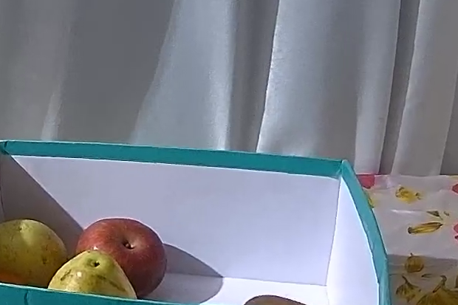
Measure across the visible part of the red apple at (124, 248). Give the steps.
Real size: about 6.6 cm
Edge pixels: (90, 225), (163, 275)
Size in the image = sqrt((163 - 90)^2 + (275 - 225)^2) = 88 px
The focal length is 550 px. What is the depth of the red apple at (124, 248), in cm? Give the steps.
Depth = focal length * real size / size in the image = 550 * 6.6 / 88 = 41.2 cm
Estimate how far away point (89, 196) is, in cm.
44.2
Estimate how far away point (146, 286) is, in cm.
39.6
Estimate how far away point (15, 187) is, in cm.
44.9
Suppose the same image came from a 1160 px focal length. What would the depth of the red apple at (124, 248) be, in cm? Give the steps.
Depth = focal length * real size / size in the image = 1160 * 6.6 / 88 = 87.0 cm
